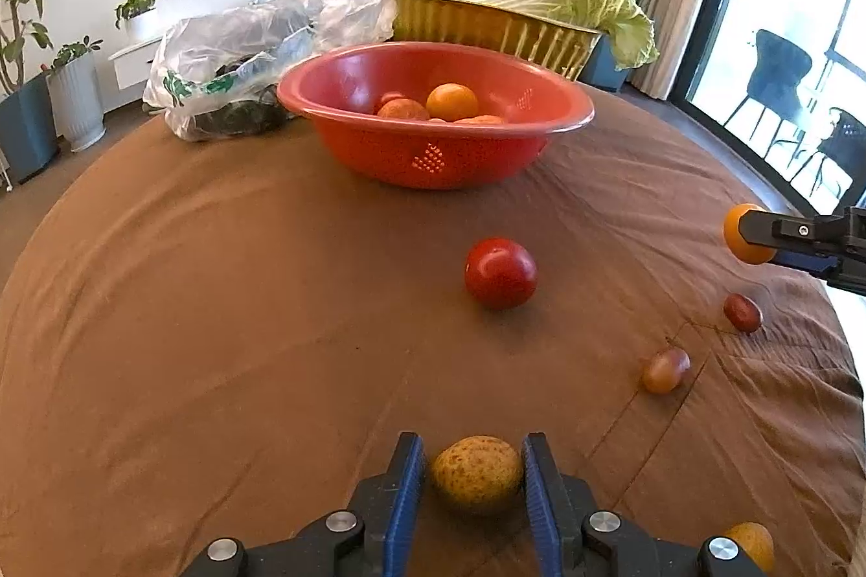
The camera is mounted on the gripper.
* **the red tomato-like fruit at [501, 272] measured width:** 30mm
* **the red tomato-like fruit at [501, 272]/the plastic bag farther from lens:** the plastic bag
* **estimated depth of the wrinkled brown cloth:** 149mm
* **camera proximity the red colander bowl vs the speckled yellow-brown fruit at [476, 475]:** the speckled yellow-brown fruit
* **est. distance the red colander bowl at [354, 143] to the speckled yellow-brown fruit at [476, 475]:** 167mm
